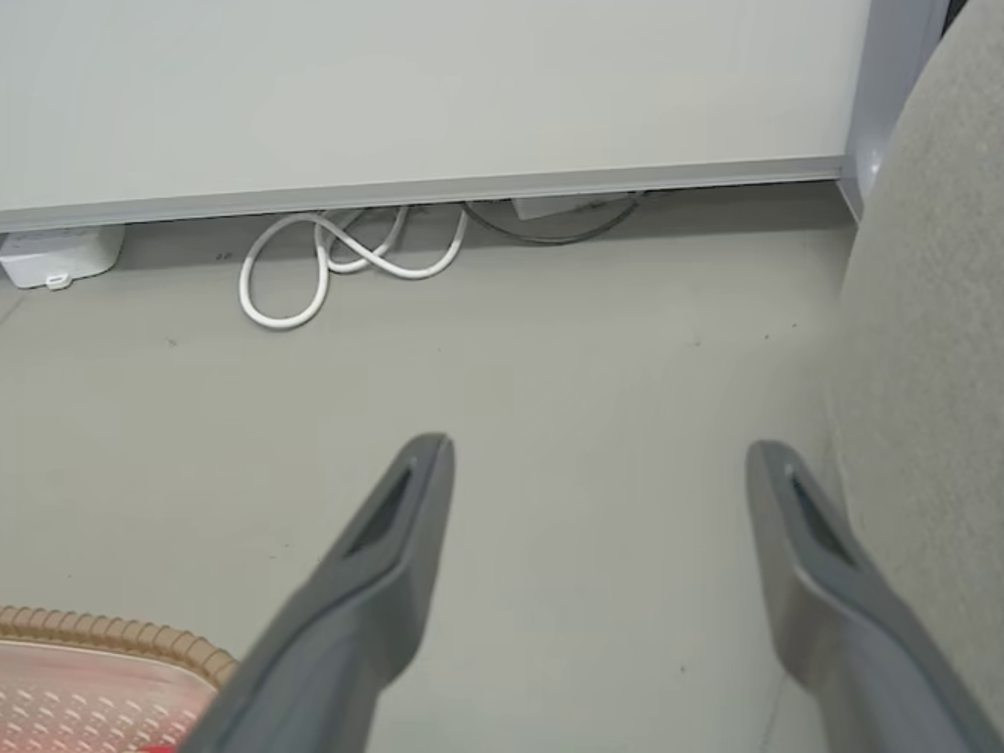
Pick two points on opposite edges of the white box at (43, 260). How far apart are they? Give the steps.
True size ≈ 10.0 cm
Edges: (1, 264), (118, 254)
Size in pixels = √((118 - 1)² + (264 - 254)²) = 117 px
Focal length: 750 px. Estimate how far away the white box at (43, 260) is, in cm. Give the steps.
Depth = focal length × true size / size in pixels = 750 × 10.0 / 117 = 64.1 cm
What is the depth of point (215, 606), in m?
0.448
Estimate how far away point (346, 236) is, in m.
0.674
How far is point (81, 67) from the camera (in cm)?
52.6
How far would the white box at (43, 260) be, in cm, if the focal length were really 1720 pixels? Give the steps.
Depth = focal length × true size / size in pixels = 1720 × 10.0 / 117 = 147.0 cm
